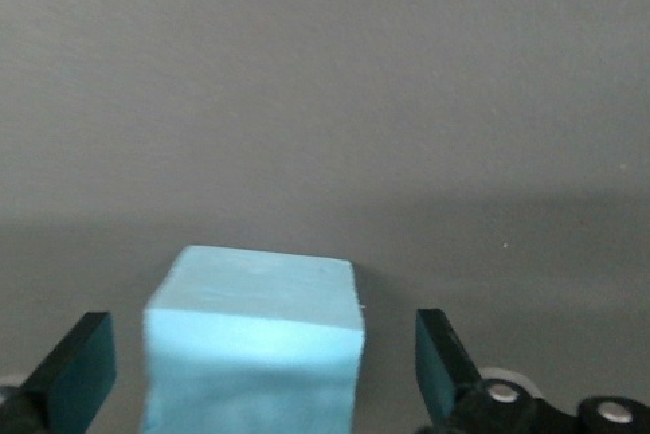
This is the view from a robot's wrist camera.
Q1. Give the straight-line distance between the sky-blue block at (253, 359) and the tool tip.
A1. 1.9 centimeters

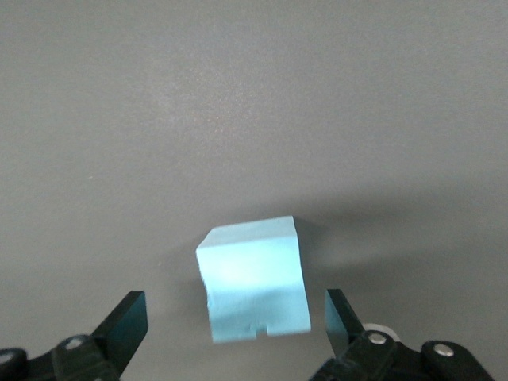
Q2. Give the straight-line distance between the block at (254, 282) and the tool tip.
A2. 1.7 centimeters

